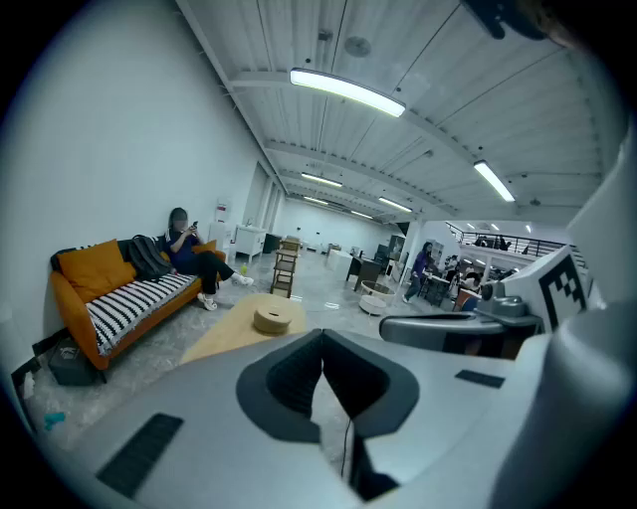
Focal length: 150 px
Is point (260, 198) more distant from the camera than 7 meters? (yes/no)
no
Is point (389, 307) more distant from the camera than 6 meters? (yes/no)
no
Is the seated person seen at (184, 250) more distant from the camera than 3 meters? (yes/no)
no
Is point (387, 150) more distant from the camera than 1 meter? (yes/no)
yes
Is point (426, 221) more distant from the camera than 3.3 meters? (yes/no)
yes
Is point (425, 231) more distant from the camera than 2 meters? (yes/no)
yes
